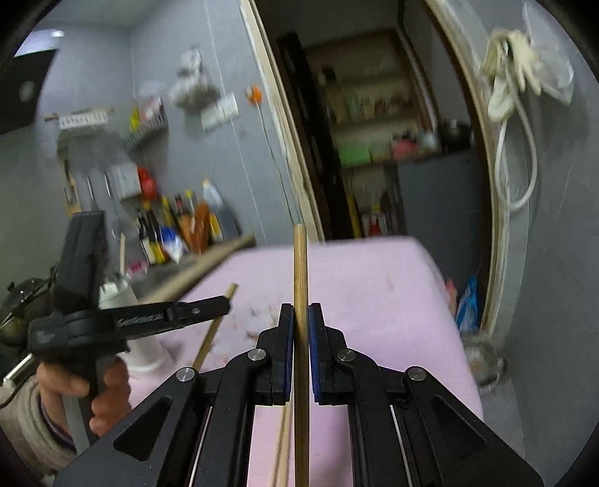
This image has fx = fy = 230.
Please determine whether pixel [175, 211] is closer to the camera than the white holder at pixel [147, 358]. No
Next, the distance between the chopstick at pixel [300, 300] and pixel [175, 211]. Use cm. My estimate is 102.1 centimeters.
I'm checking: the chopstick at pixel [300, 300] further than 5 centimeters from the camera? Yes
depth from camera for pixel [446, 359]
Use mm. I'd estimate 158 millimeters.
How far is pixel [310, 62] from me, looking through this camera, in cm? Roughly 157.6 centimeters.
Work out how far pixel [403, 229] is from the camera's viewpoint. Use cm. It's about 111.7 centimeters away.
